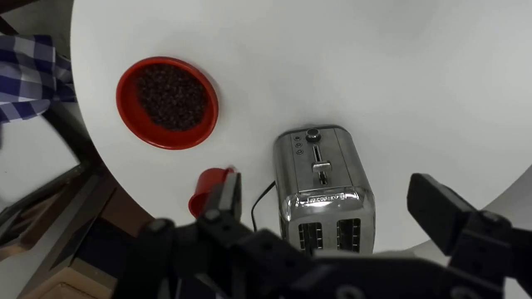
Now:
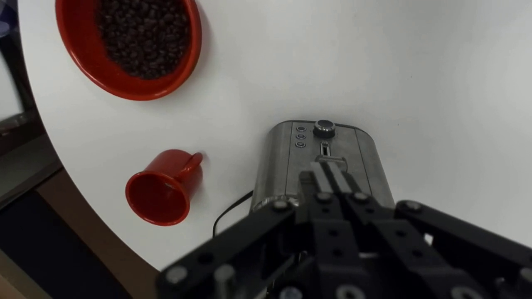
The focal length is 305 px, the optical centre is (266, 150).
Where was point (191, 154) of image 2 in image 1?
[224, 169]
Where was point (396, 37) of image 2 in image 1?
[345, 65]
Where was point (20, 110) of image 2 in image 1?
[77, 162]
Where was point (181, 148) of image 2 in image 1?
[216, 166]
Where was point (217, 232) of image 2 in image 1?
[255, 216]
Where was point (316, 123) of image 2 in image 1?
[307, 132]
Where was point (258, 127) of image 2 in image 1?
[267, 141]
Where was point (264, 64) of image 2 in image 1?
[261, 101]
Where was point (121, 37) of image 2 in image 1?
[160, 109]
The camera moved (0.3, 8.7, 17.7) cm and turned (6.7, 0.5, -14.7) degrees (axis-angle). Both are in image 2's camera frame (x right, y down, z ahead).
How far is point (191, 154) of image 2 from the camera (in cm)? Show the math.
Same point in image 1: (224, 169)
Lens distortion: small
Corrected for the turn = (224, 169) rotated by (-6.7, -0.5, 14.7) degrees = (213, 193)
Disparity in y = 193 - 154 = 39 px
Pixels from centre = 193 - 150 = 43 px
Depth = (focal length * move down - pixels from centre * move ahead) / disparity = (305 * 8.7 - 43 * 17.7) / 39 = (2653.5 - 761.1) / 39 = 1892.4 / 39 = 48.5 cm
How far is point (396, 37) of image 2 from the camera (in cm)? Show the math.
Same point in image 1: (345, 65)
Lens distortion: small
Corrected for the turn = (345, 65) rotated by (-6.7, -0.5, 14.7) degrees = (355, 124)
Disparity in y = 124 - 37 = 87 px
Pixels from centre = 124 - 150 = -26 px
Depth = (focal length * move down - pixels from centre * move ahead) / disparity = (305 * 8.7 - (-26) * 17.7) / 87 = (2653.5 - (-460.2)) / 87 = 3113.7 / 87 = 35.8 cm
